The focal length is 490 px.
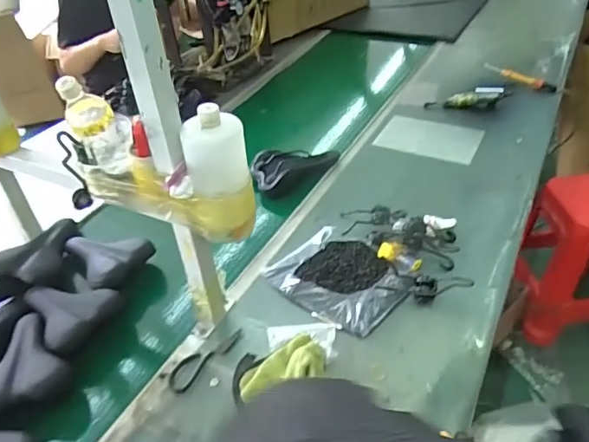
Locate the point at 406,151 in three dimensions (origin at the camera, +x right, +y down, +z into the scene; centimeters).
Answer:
(33.3, -20.7, 146.5)

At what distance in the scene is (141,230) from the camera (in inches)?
62.25

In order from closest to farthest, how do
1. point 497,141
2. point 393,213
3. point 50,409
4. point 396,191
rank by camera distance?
point 50,409
point 393,213
point 396,191
point 497,141

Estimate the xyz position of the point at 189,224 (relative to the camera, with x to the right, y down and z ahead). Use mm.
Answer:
(-177, 7, 834)

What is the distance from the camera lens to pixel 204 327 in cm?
99.6

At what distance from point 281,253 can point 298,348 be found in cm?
31.3

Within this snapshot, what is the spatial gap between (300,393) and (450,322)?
0.749 m

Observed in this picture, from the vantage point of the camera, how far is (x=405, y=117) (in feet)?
5.331

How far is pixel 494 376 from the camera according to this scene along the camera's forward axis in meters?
1.618

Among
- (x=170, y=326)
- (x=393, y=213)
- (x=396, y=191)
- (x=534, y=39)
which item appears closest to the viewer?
(x=393, y=213)

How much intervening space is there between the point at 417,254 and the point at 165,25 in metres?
1.280

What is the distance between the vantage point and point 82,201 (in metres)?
0.858

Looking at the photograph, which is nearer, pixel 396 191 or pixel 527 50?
pixel 396 191

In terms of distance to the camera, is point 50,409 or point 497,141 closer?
point 50,409

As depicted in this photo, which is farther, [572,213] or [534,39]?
[534,39]

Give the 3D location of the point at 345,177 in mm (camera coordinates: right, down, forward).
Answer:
(140, -120, 1364)

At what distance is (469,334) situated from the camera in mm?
959

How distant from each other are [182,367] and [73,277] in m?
0.460

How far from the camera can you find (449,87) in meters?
1.759

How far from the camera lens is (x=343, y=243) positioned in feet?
3.727

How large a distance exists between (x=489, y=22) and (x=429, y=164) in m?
1.404

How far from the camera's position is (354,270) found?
106.4cm

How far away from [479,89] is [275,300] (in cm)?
105.3
